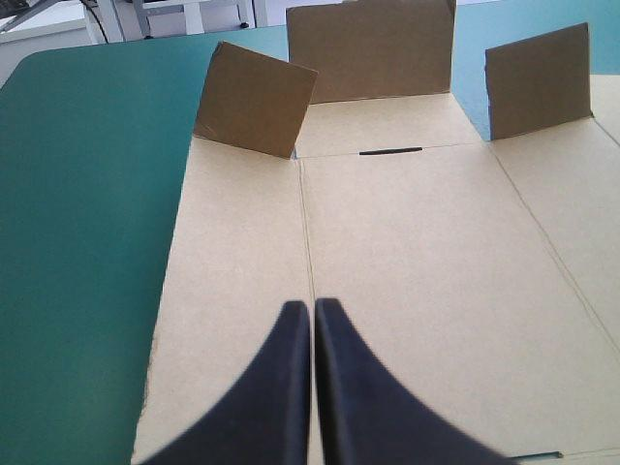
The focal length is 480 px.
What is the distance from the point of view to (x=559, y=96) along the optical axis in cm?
42.6

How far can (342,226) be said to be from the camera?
35.5 cm

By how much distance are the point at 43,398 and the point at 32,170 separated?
251 mm

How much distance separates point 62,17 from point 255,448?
5.042 feet

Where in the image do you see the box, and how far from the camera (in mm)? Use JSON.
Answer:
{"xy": [417, 252], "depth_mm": 331}

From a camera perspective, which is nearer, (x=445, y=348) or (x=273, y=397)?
(x=273, y=397)

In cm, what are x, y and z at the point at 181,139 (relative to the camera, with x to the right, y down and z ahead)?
(-12.3, -6.8, 47.6)

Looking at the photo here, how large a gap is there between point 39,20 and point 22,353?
132.5 cm

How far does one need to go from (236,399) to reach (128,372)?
230 millimetres

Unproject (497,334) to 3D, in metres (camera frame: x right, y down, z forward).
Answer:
(0.110, 0.073, 0.278)

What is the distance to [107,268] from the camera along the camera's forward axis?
34.0 cm

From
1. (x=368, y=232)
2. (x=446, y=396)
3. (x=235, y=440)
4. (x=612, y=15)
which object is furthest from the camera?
(x=612, y=15)

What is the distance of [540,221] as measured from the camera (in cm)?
34.8

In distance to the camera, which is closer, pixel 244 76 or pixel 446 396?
pixel 446 396

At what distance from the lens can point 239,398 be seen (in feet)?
0.25

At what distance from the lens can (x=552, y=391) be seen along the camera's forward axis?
0.25m

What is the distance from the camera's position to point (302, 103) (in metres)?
0.40

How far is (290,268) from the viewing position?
32.6cm
